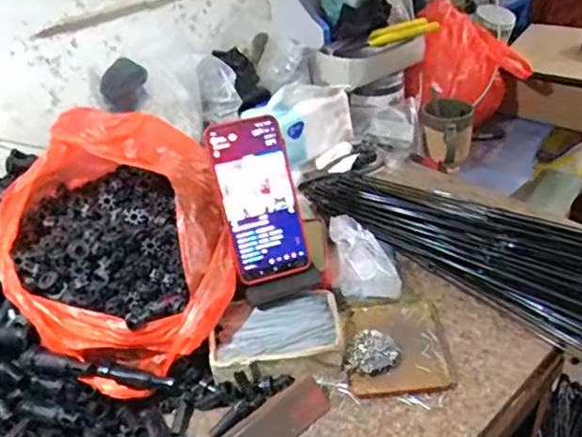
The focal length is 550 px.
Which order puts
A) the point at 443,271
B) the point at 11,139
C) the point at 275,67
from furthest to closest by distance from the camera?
the point at 275,67, the point at 11,139, the point at 443,271

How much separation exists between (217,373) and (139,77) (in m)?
0.412

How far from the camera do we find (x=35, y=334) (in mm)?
520

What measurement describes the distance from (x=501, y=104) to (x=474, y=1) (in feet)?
1.159

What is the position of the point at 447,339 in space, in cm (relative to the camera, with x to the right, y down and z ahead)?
(16.3, 12.6, 55.6)

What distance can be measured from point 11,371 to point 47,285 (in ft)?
0.276

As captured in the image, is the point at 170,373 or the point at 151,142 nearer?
the point at 170,373

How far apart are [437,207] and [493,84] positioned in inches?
15.85

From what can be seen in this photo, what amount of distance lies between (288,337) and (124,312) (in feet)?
0.522

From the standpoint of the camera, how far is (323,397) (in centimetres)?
49.9

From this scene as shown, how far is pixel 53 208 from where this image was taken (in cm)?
60.9

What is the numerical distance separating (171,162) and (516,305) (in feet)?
1.302

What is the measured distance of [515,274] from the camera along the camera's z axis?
0.586m

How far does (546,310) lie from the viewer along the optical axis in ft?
1.813

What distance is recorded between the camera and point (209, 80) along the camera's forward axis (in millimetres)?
824

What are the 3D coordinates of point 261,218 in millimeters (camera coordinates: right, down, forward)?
(-30, 0, 566)

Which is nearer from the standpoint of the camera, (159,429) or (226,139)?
(159,429)

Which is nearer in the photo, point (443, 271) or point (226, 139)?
point (226, 139)

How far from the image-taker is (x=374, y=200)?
726 millimetres

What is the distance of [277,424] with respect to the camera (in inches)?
18.91

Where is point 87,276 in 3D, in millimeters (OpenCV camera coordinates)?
(-197, 57, 544)

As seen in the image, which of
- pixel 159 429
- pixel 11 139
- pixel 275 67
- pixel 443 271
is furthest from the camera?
pixel 275 67

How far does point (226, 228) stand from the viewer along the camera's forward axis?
0.568 metres
